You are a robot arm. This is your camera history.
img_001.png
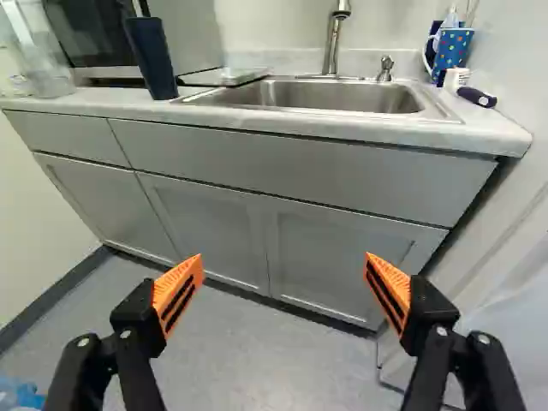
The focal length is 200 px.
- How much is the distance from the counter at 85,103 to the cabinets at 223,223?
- Straight line: 52 centimetres.
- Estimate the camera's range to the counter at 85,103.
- It's 56 centimetres away.
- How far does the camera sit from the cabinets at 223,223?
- 69 centimetres or so.
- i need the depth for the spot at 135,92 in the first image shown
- Looks like 64 centimetres.
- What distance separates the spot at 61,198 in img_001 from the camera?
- Maybe 99 centimetres.
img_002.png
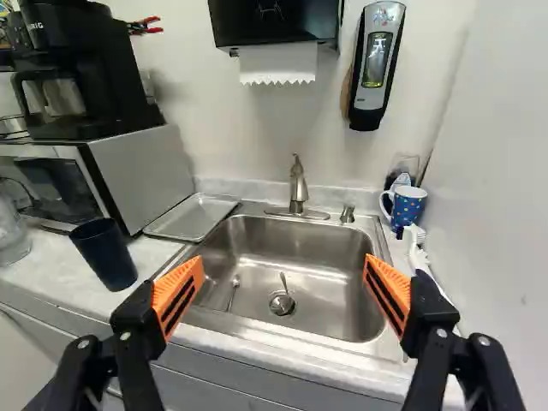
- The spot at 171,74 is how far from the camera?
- 76 centimetres from the camera.
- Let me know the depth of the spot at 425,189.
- About 64 centimetres from the camera.
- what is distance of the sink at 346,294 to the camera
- Roughly 71 centimetres.
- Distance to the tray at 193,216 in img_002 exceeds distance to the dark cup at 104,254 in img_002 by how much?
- It's 37 centimetres deeper.
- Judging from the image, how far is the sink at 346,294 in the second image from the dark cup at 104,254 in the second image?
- It's about 70 centimetres.
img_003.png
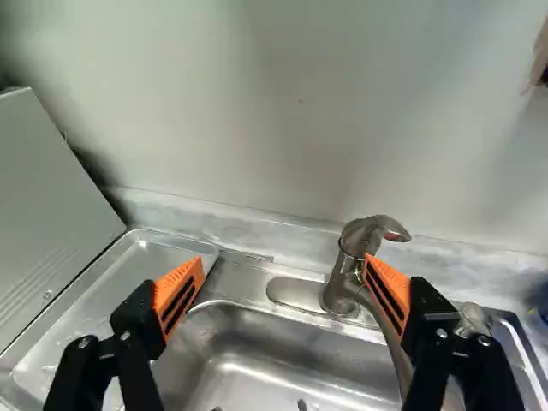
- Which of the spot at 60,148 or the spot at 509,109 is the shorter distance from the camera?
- I'd say the spot at 509,109.
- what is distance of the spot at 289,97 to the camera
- Close to 27 centimetres.
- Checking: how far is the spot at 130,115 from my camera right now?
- Close to 34 centimetres.
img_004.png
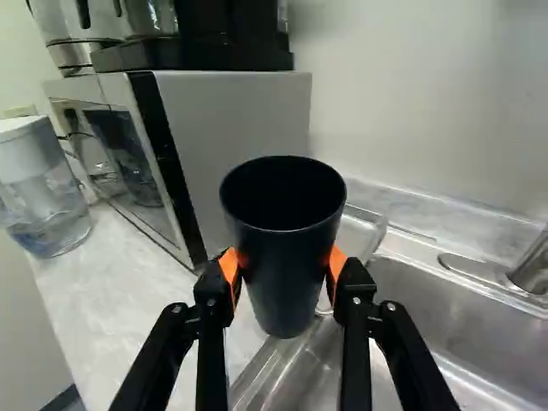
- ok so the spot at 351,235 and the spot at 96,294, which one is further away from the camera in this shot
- The spot at 351,235.
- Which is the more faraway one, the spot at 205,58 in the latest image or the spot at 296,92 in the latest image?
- It's the spot at 296,92 in the latest image.
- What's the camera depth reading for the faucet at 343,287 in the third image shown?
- Somewhere near 28 centimetres.
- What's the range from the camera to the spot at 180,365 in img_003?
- Looks like 37 centimetres.
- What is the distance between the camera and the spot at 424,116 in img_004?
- 42 centimetres or so.
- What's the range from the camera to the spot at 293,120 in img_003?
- It's roughly 29 centimetres from the lens.
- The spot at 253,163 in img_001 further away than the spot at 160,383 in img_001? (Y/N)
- N
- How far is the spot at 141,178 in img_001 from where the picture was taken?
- 68 centimetres or so.
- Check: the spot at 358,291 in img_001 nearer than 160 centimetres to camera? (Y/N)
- Y
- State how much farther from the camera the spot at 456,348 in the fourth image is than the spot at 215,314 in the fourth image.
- Depth difference is 29 centimetres.
